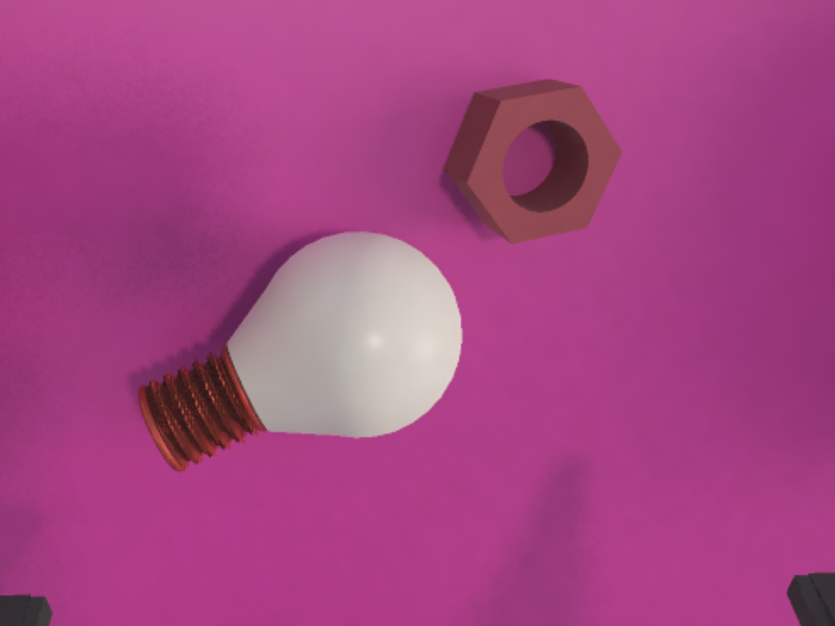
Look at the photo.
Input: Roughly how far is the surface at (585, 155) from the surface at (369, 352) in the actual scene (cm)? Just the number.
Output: 5.6
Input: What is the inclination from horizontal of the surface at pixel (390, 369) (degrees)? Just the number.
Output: 4
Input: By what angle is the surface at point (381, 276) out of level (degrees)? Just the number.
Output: 53
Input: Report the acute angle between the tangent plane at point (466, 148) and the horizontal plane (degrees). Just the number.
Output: 90
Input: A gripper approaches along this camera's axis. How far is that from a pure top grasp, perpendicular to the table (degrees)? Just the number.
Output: 26
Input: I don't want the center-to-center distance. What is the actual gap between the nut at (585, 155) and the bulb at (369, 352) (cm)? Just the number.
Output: 1.4
